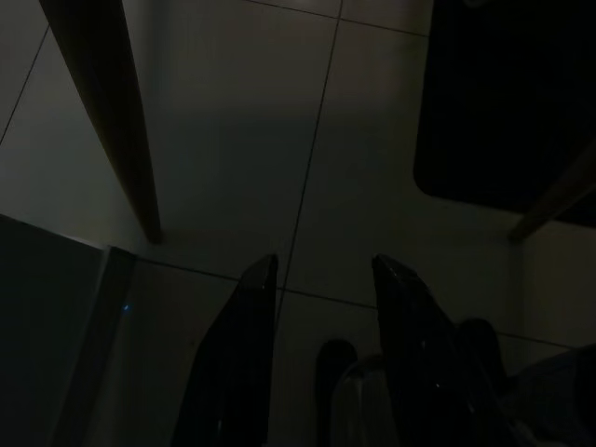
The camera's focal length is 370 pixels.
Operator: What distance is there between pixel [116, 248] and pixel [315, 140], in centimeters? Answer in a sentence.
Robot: The segment joining pixel [116, 248] and pixel [315, 140] has a length of 40.6 cm.
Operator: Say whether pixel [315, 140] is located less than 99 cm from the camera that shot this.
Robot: yes
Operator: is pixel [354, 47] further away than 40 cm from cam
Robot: yes
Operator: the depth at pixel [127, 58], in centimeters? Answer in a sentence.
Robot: Pixel [127, 58] lies at roughly 28.3 cm from the camera.
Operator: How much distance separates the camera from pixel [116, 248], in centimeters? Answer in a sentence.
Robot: Pixel [116, 248] lies at roughly 60.6 cm from the camera.
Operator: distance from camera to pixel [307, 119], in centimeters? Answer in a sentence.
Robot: Pixel [307, 119] is at a depth of 73.5 cm.
